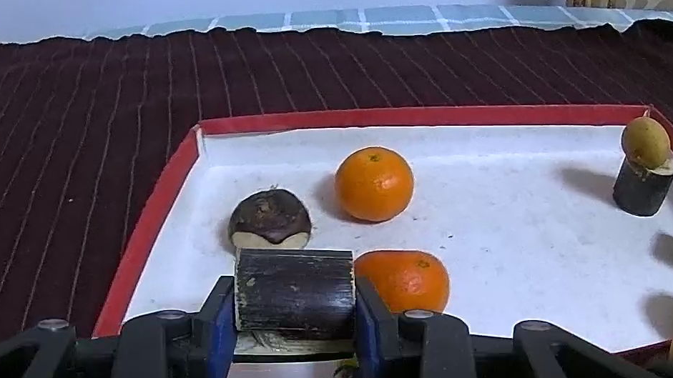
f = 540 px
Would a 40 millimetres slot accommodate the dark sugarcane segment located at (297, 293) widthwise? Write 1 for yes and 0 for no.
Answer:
1
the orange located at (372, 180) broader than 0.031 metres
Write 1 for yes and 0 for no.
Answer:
1
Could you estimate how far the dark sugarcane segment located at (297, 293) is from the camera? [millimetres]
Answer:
Roughly 131 millimetres
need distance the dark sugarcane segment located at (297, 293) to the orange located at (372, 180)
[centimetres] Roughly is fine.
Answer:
Roughly 15 centimetres
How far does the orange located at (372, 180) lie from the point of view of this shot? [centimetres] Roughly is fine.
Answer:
Roughly 28 centimetres
